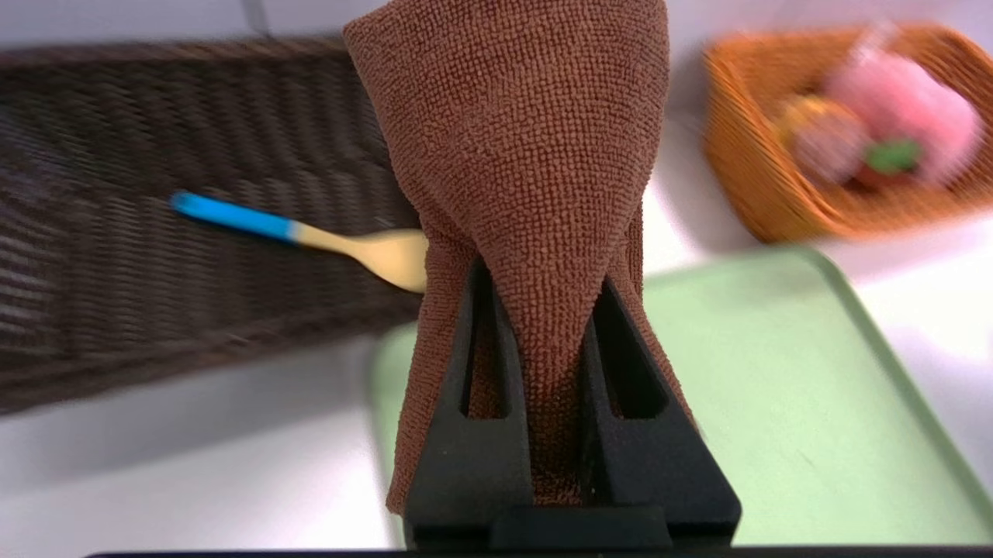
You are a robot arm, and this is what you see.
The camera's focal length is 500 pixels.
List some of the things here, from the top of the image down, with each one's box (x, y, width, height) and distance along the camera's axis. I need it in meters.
- orange wicker basket: [705, 25, 288, 217], 0.442 m
- dark brown wicker basket: [0, 39, 420, 374], 0.314 m
- pink plush toy: [825, 50, 158, 135], 0.419 m
- wooden spoon: [172, 192, 255, 101], 0.352 m
- green tray: [372, 247, 621, 299], 0.346 m

